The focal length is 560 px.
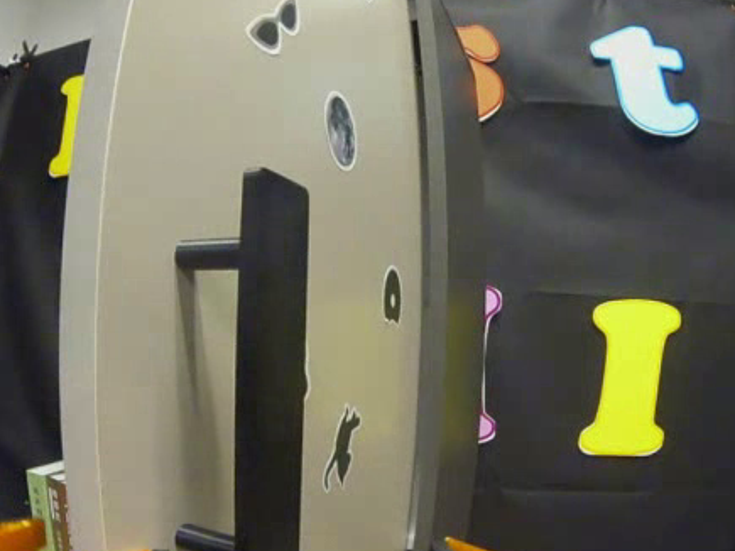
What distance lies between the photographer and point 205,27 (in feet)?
0.505

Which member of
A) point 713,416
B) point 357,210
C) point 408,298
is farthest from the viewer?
point 713,416

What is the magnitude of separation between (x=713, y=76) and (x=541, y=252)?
0.572 meters

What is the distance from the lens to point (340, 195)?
265 mm

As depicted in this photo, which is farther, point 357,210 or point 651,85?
point 651,85

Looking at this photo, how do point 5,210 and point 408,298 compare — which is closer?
point 408,298

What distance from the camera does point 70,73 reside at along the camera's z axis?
118.0 centimetres

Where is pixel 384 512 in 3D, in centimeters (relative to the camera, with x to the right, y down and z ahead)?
(1.6, 18.5, 34.1)

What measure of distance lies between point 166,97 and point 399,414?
0.299 metres

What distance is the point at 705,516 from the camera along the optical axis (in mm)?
773

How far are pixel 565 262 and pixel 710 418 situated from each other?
1.385 ft

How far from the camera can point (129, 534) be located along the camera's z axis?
0.369 ft

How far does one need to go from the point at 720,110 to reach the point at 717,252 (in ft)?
1.032

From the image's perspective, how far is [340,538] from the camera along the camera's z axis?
0.858ft

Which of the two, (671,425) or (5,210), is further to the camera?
(5,210)

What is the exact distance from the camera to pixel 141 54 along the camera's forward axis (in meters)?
0.125

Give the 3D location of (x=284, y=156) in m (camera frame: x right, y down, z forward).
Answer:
(-0.031, -0.053, 0.205)

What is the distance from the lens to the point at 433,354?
426mm

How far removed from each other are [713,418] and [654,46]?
0.791 meters

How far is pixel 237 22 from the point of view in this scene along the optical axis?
17.4 centimetres

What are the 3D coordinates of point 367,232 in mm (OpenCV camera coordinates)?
(0, -28, 305)

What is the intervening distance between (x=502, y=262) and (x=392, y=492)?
0.615 meters

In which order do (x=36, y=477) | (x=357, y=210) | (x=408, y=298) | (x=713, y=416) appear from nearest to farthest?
1. (x=357, y=210)
2. (x=408, y=298)
3. (x=36, y=477)
4. (x=713, y=416)
